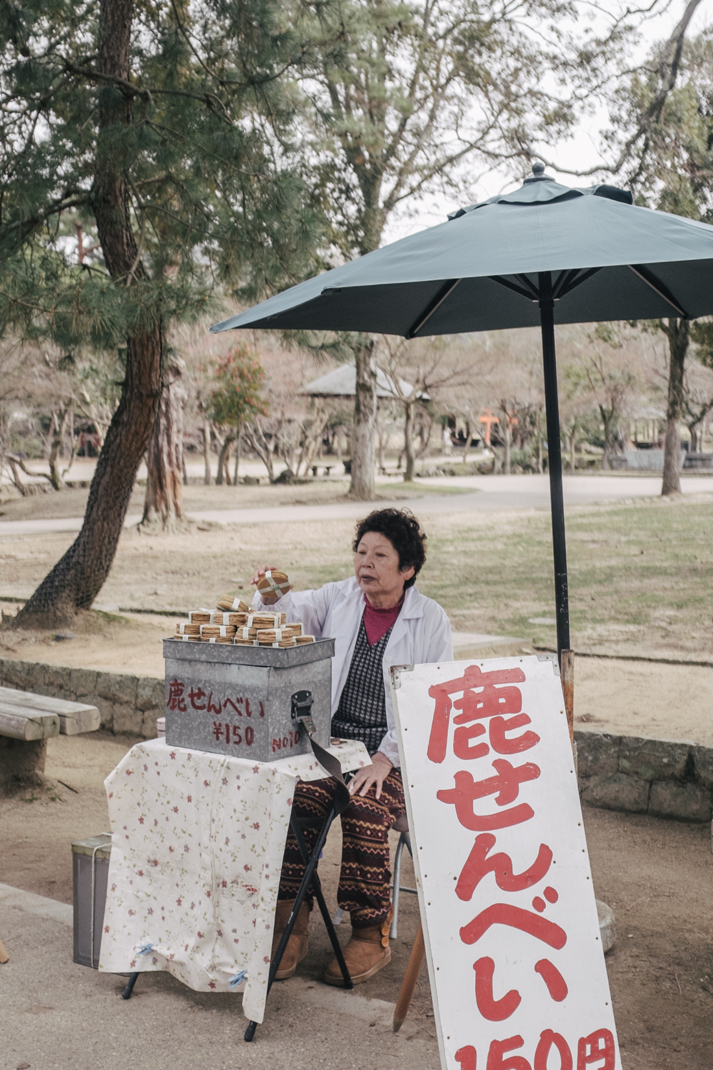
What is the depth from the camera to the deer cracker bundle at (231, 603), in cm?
283.6
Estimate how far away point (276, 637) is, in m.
2.59
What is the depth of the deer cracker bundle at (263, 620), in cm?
262.9
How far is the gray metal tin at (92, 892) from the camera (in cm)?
286.7
